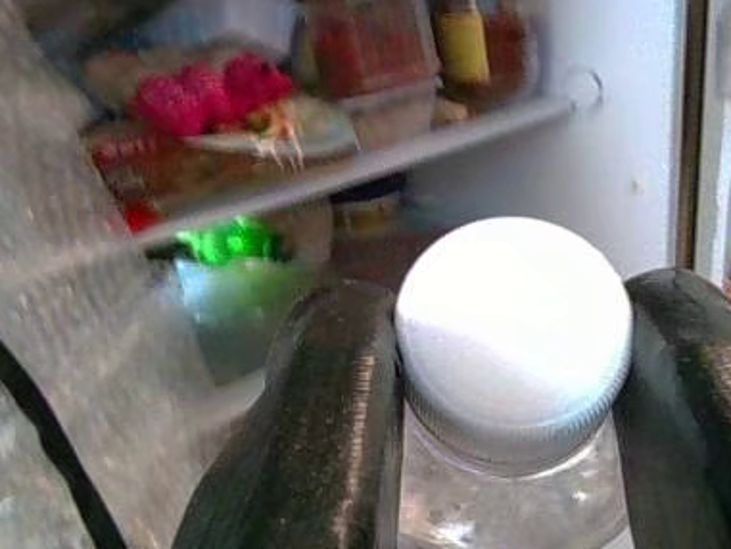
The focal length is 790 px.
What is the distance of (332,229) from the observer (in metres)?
0.83

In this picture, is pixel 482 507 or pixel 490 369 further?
pixel 482 507

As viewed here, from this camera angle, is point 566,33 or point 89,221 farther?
point 566,33

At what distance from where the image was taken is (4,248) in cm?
33.4

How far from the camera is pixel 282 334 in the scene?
94mm

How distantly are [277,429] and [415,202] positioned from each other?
82.7cm

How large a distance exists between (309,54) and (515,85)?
18.6 centimetres

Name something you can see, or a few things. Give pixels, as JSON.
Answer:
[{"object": "small clear glass jar", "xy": [507, 475]}]

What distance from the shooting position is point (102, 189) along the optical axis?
1.343 ft

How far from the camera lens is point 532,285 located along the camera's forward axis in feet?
0.30

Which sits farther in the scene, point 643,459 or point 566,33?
point 566,33

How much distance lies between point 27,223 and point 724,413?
0.34 metres

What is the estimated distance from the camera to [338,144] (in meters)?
0.52

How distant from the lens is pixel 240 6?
1.923 feet

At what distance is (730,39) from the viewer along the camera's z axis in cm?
49.3

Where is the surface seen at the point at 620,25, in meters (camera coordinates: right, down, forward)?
(0.218, -0.213, 0.647)

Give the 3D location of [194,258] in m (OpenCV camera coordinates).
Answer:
(-0.170, -0.017, 0.808)

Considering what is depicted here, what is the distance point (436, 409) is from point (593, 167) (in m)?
0.67
